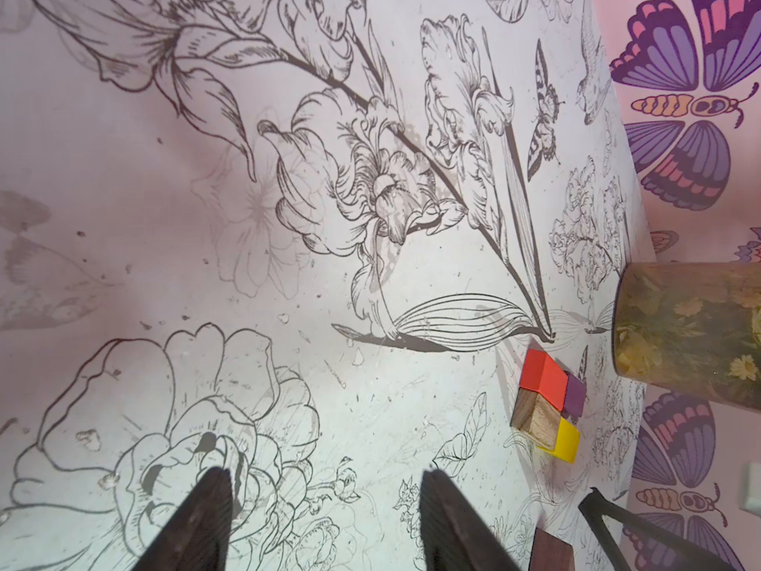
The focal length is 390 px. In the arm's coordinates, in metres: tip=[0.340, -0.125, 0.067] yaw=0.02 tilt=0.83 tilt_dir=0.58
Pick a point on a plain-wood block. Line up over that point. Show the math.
Plain-wood block: pixel (550, 558)
Going straight down, the gripper lands at: (219, 417)
Error right in the image ~ 0.301 m
Error up in the image ~ -0.202 m
Image right, in the arm's axes = (cos(yaw), sin(yaw)) = (cos(0.02), sin(0.02)) = (1.000, 0.020)
Image up, in the arm's axes = (-sin(yaw), cos(yaw)) = (-0.020, 1.000)
Move = error right * image right + error up * image up = 0.301 * (1.000, 0.020) + (-0.202) * (-0.020, 1.000) = (0.305, -0.196) m
Target = tip + move = (0.340, -0.125) + (0.305, -0.196) = (0.645, -0.321) m
Length of the move = sqrt(0.305**2 + (-0.196)**2) = 0.363 m
Lined up before the move (within 0.02 m)? 0.363 >= 0.02, so no
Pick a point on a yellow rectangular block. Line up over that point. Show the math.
Yellow rectangular block: pixel (565, 449)
Going straight down, the gripper lands at: (219, 417)
Error right in the image ~ 0.320 m
Error up in the image ~ -0.114 m
Image right, in the arm's axes = (cos(yaw), sin(yaw)) = (cos(0.02), sin(0.02)) = (1.000, 0.020)
Image up, in the arm's axes = (-sin(yaw), cos(yaw)) = (-0.020, 1.000)
Move = error right * image right + error up * image up = 0.320 * (1.000, 0.020) + (-0.114) * (-0.020, 1.000) = (0.322, -0.108) m
Target = tip + move = (0.340, -0.125) + (0.322, -0.108) = (0.662, -0.233) m
Length of the move = sqrt(0.322**2 + (-0.108)**2) = 0.340 m
Lined up before the move (within 0.02 m)? 0.340 >= 0.02, so no
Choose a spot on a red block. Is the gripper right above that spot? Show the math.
Red block: pixel (542, 374)
Going straight down, the gripper lands at: (219, 417)
Error right in the image ~ 0.259 m
Error up in the image ~ -0.038 m, after correcting for the viewing angle (in raw pixels, the point is above the landing spot)
Image right, in the arm's axes = (cos(yaw), sin(yaw)) = (cos(0.02), sin(0.02)) = (1.000, 0.020)
Image up, in the arm's axes = (-sin(yaw), cos(yaw)) = (-0.020, 1.000)
Move = error right * image right + error up * image up = 0.259 * (1.000, 0.020) + (-0.038) * (-0.020, 1.000) = (0.260, -0.033) m
Target = tip + move = (0.340, -0.125) + (0.260, -0.033) = (0.600, -0.158) m
Length of the move = sqrt(0.260**2 + (-0.033)**2) = 0.262 m
Lined up (within 0.02 m)? 0.262 >= 0.02, so no
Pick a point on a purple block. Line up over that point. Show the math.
Purple block: pixel (577, 389)
Going straight down, the gripper lands at: (219, 417)
Error right in the image ~ 0.345 m
Error up in the image ~ -0.070 m, after correcting for the viewing angle (in raw pixels, the point is above the landing spot)
Image right, in the arm's axes = (cos(yaw), sin(yaw)) = (cos(0.02), sin(0.02)) = (1.000, 0.020)
Image up, in the arm's axes = (-sin(yaw), cos(yaw)) = (-0.020, 1.000)
Move = error right * image right + error up * image up = 0.345 * (1.000, 0.020) + (-0.070) * (-0.020, 1.000) = (0.346, -0.063) m
Target = tip + move = (0.340, -0.125) + (0.346, -0.063) = (0.686, -0.188) m
Length of the move = sqrt(0.346**2 + (-0.063)**2) = 0.352 m
Lined up before the move (within 0.02 m)? 0.352 >= 0.02, so no
